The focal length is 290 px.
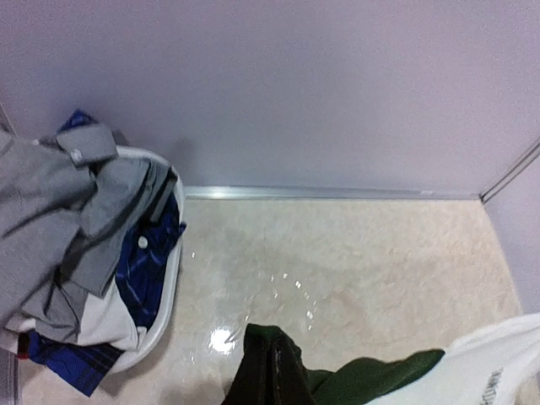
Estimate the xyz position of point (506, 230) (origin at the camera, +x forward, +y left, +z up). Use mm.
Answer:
(660, -724, -99)

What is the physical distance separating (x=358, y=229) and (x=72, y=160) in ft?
1.638

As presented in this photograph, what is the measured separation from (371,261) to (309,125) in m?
0.285

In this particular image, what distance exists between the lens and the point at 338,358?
408 mm

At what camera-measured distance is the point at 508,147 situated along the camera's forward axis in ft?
1.753

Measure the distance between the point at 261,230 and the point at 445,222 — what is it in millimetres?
465

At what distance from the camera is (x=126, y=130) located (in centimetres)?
39.6

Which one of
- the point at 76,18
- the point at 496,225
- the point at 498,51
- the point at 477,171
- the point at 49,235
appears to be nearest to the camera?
the point at 49,235

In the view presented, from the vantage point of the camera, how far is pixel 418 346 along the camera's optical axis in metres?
0.437

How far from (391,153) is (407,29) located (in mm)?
260

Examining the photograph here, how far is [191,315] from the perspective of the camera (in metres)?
0.404

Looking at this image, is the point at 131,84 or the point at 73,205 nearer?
the point at 73,205

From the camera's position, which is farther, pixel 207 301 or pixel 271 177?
pixel 271 177

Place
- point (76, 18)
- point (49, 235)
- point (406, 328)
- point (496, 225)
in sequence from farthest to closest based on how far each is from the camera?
point (496, 225)
point (406, 328)
point (76, 18)
point (49, 235)

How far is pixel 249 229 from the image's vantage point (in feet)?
1.658

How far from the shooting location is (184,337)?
38.3 cm

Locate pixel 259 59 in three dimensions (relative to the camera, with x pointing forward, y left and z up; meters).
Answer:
(0.331, 0.011, 0.173)

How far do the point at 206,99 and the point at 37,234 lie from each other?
27.2cm

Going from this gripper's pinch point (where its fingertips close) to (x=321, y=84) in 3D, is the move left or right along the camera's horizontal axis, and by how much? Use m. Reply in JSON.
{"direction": "right", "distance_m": 0.073}

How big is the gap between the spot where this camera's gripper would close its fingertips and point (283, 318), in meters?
0.367

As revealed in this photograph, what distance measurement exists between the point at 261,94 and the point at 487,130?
1.597 feet

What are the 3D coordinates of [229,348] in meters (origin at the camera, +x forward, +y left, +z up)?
(0.388, 0.058, -0.226)

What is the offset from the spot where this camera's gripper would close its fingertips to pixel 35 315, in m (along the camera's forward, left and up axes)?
(0.087, 0.204, -0.050)

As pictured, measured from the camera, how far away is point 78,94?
32.3cm

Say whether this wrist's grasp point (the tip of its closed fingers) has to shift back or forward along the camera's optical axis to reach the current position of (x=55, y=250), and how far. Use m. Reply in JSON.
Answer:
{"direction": "forward", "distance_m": 0.107}

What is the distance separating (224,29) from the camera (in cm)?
29.0
